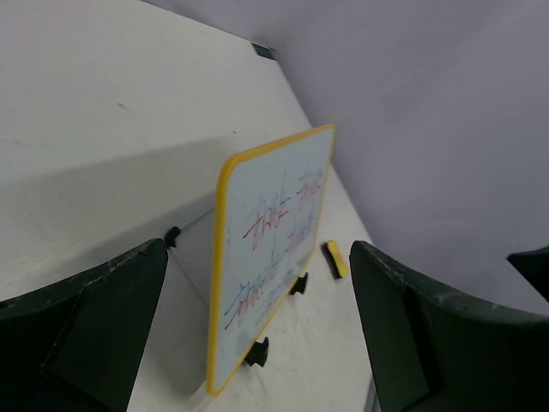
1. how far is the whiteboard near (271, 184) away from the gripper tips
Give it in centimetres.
roughly 15.0 centimeters
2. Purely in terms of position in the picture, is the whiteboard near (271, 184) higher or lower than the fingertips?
higher
